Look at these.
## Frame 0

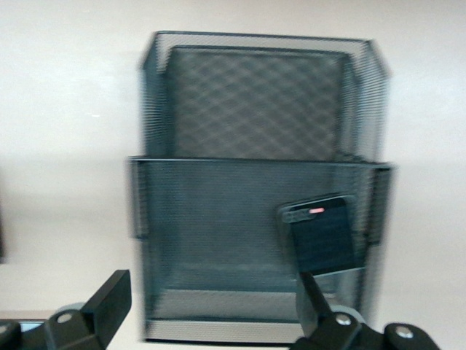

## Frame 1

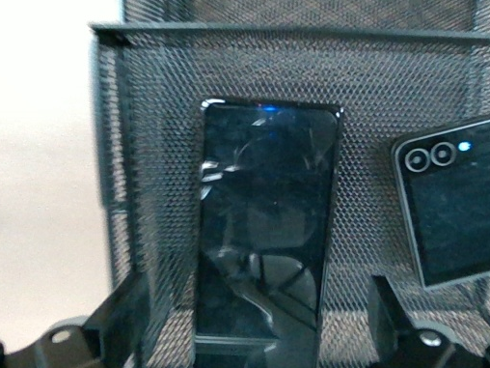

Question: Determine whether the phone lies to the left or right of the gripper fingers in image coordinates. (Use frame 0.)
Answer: right

